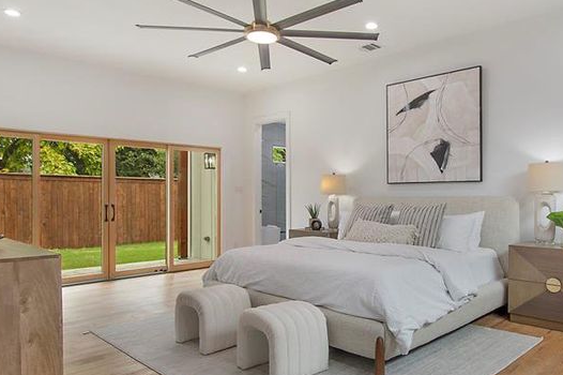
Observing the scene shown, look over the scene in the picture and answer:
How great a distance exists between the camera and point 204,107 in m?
7.55

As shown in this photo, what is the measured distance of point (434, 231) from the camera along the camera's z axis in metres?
4.23

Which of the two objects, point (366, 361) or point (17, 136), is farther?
point (17, 136)

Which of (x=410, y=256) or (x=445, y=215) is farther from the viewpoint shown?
(x=445, y=215)

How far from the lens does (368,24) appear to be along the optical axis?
4.56 metres

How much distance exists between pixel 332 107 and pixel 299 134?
31.0 inches

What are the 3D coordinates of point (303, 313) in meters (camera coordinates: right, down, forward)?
(0.16, 0.81, 2.84)

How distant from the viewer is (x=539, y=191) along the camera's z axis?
12.2ft

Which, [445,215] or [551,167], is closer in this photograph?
[551,167]

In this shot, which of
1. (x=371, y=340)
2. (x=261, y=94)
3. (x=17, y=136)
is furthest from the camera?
(x=261, y=94)

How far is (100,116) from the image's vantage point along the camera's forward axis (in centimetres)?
655

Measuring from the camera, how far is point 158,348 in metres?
3.50

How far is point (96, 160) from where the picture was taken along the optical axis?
6643 mm

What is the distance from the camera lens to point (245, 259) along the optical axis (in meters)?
3.94

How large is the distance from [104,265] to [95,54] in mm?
2814

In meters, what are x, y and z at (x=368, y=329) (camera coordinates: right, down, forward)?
(0.56, 0.90, 2.75)

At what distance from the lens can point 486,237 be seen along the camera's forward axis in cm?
425

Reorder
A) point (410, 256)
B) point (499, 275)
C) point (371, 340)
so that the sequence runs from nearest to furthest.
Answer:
point (371, 340)
point (410, 256)
point (499, 275)

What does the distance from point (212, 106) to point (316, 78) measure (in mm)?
1922

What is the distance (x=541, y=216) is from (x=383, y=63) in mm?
2792

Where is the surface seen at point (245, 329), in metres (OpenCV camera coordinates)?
(-0.21, 0.92, 2.93)

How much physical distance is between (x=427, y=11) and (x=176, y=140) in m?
4.41

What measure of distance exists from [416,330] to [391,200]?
101 inches
